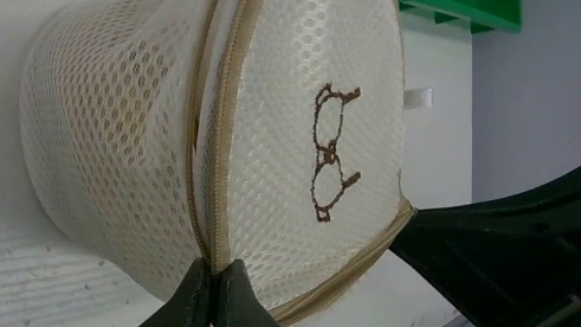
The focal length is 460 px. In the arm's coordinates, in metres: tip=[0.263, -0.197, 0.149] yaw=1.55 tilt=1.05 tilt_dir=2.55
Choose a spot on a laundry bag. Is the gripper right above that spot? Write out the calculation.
Laundry bag: pixel (215, 120)
Spot straight below the gripper: (84, 232)
Gap right in the image ≈ -0.015 m (measured parallel to the ground, though from here the point appears right of the landing spot)
Gap up in the image ≈ 0.043 m
Image right, in the arm's axes = (cos(yaw), sin(yaw)) = (cos(1.55), sin(1.55)) = (0.021, 1.000)
Image up, in the arm's axes = (-sin(yaw), cos(yaw)) = (-1.000, 0.021)
Move = gap right × image right + gap up × image up = -0.015 × (0.021, 1.000) + 0.043 × (-1.000, 0.021) = (-0.043, -0.014) m
Target = tip + move = (0.263, -0.197) + (-0.043, -0.014) = (0.220, -0.211) m
Distance to move = √((-0.043)² + (-0.014)²) = 0.045 m
Lined up (within 0.02 m)? 0.045 ≥ 0.02, so no
